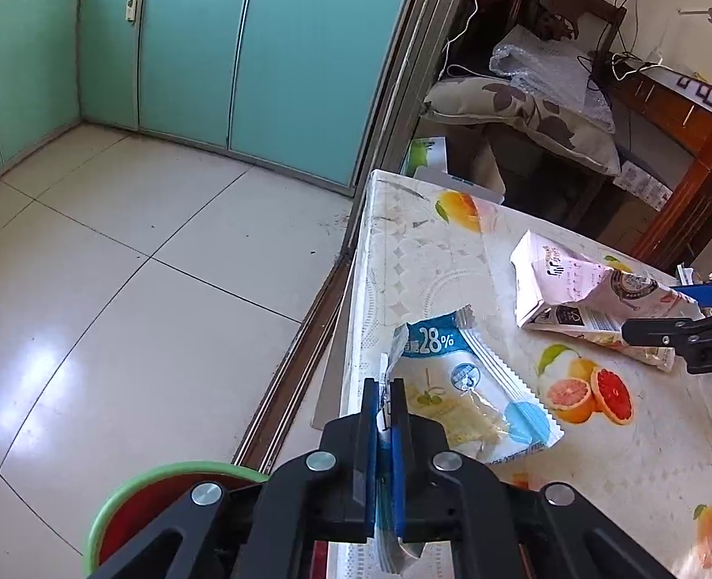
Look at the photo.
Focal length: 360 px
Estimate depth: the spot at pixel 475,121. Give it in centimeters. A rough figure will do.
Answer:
It's roughly 73 cm from the lens.
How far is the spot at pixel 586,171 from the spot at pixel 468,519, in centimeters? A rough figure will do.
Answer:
111 cm
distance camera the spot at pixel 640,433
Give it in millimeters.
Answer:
About 163 mm.
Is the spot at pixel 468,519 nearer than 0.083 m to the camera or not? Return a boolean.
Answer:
True
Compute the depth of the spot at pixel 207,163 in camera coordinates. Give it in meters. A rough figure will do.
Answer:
1.04 m, roughly.
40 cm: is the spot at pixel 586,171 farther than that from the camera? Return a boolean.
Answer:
True
